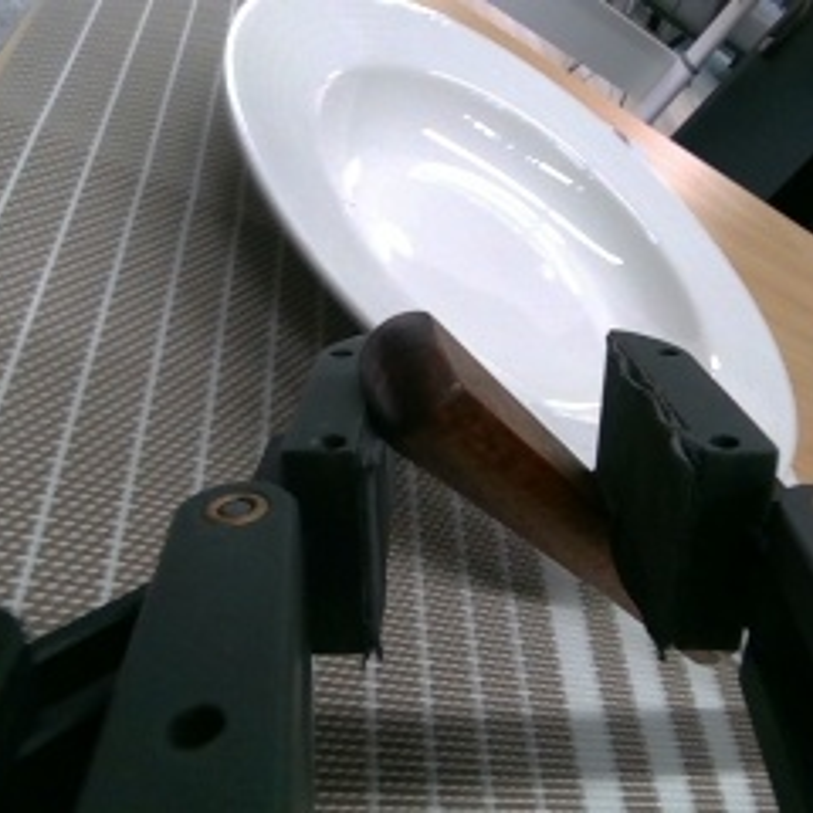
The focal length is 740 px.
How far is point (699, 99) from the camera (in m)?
2.240
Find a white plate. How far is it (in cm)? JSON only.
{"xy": [472, 208], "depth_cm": 26.7}
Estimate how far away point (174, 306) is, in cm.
17.0
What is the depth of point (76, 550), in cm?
12.6
